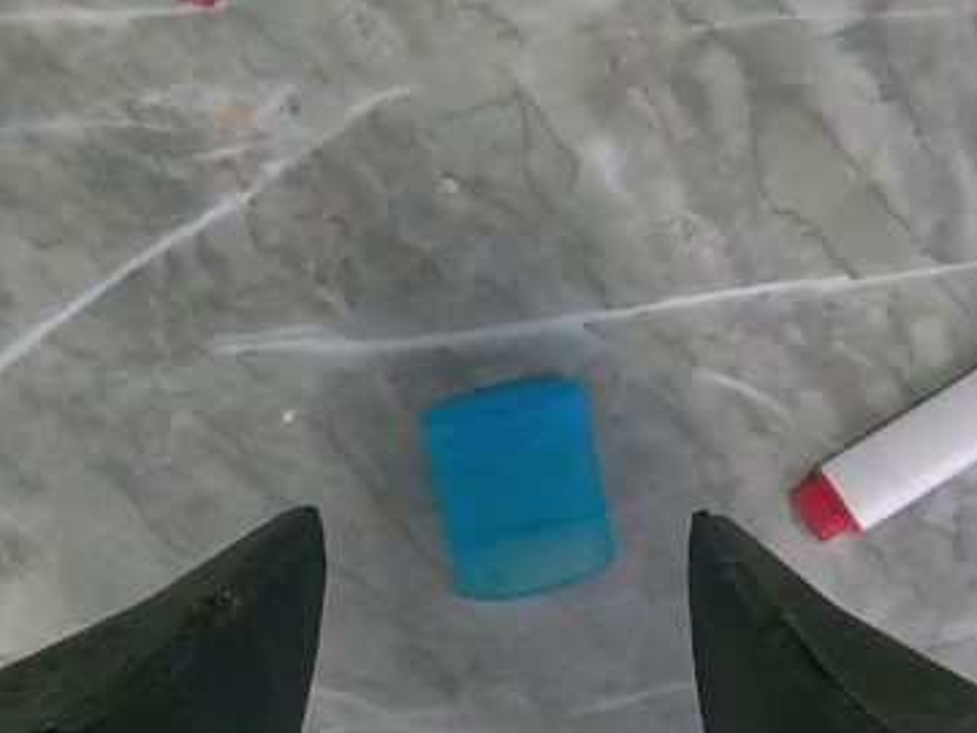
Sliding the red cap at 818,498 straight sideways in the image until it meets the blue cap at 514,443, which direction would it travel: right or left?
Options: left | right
left
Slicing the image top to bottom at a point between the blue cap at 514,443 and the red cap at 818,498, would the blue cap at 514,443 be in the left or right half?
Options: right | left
left
